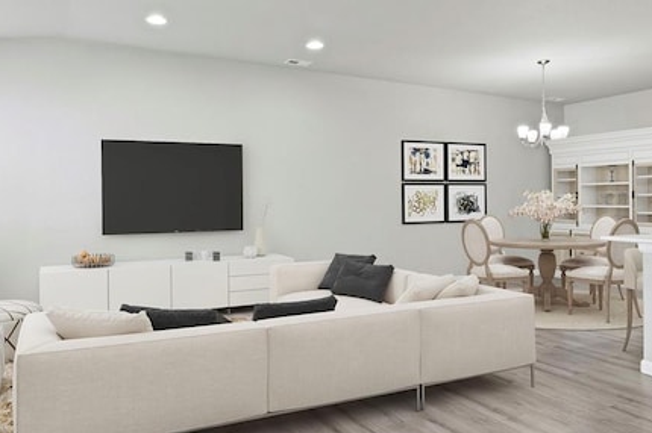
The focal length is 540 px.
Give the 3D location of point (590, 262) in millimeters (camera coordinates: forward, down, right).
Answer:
(6391, 510, 2943)

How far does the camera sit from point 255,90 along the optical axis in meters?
6.17

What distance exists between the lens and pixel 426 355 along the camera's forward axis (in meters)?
3.31

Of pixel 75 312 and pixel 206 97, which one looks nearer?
pixel 75 312

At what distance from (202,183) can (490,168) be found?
176 inches

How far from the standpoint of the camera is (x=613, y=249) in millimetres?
5583

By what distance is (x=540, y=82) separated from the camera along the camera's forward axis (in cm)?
734

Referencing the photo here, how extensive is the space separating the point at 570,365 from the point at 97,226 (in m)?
4.37

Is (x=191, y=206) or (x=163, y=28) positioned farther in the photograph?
(x=191, y=206)

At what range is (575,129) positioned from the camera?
892 centimetres

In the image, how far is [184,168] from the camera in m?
5.70

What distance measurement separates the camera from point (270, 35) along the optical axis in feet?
16.7

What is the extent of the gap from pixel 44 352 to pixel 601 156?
7.88 meters

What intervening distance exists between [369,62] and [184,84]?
83.3 inches

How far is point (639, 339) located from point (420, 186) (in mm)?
3234

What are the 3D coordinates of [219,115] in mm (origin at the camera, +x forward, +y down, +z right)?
(5944, -1137, -1208)

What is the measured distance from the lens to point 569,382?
12.6 feet

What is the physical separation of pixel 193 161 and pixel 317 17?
210 cm

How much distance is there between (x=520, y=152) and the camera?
8.49 m

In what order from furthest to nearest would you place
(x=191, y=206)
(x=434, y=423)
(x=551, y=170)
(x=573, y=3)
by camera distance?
(x=551, y=170) > (x=191, y=206) > (x=573, y=3) > (x=434, y=423)

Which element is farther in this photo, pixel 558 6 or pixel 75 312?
pixel 558 6

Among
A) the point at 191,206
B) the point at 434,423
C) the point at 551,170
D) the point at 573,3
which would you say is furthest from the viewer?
the point at 551,170

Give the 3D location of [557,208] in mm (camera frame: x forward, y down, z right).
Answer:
(6331, -102, 2569)
